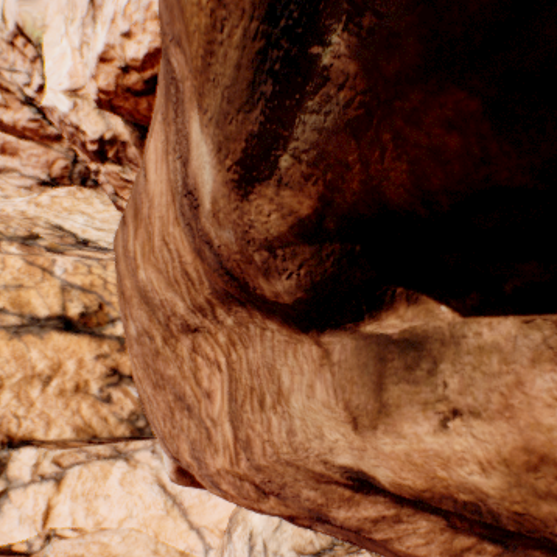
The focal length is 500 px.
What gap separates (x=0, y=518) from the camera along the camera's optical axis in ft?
72.1

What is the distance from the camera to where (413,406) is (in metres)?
3.85

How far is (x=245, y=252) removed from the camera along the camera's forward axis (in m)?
4.09

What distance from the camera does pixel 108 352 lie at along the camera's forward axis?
28.4 meters

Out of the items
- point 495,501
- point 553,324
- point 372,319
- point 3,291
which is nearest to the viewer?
point 553,324

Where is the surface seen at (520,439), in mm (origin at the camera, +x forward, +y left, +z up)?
(3150, -1649, -1098)

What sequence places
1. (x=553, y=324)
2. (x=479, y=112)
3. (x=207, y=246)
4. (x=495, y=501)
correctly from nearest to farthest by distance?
(x=479, y=112) < (x=553, y=324) < (x=495, y=501) < (x=207, y=246)

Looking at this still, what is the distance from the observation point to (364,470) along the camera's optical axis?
15.0ft

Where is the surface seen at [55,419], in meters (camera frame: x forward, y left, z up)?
(24.84, 10.37, -6.75)

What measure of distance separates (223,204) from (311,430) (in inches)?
92.7

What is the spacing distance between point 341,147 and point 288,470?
3926mm

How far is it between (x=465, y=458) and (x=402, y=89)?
268cm

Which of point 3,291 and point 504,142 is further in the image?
point 3,291

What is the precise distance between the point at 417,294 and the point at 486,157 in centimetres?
168

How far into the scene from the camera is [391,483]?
437 centimetres

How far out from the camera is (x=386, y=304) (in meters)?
4.02

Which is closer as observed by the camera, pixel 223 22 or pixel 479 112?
pixel 479 112

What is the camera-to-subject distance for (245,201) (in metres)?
3.69

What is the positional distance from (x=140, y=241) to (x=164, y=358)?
5.12ft

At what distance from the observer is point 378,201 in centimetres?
299

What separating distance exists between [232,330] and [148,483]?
18.6m

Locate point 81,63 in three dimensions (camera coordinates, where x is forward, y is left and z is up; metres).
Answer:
(31.29, 11.11, 12.37)

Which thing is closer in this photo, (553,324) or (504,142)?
(504,142)
